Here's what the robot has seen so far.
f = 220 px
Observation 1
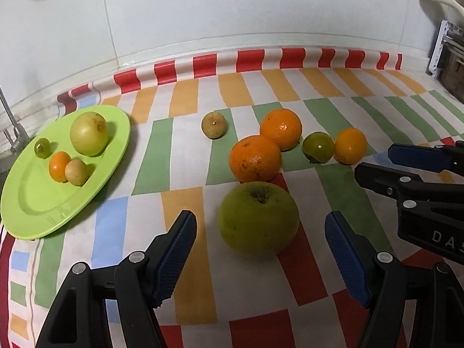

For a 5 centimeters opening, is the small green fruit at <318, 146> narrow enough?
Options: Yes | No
Yes
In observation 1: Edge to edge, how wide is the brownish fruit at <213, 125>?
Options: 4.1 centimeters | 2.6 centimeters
2.6 centimeters
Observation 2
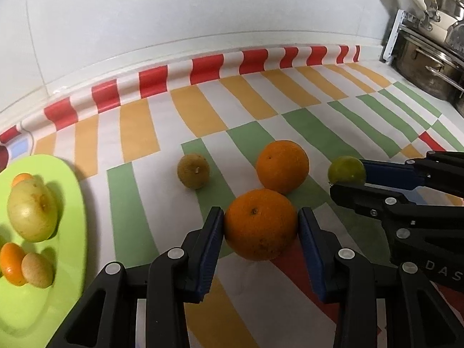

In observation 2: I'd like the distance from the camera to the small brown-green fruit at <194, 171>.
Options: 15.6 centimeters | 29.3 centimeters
15.6 centimeters
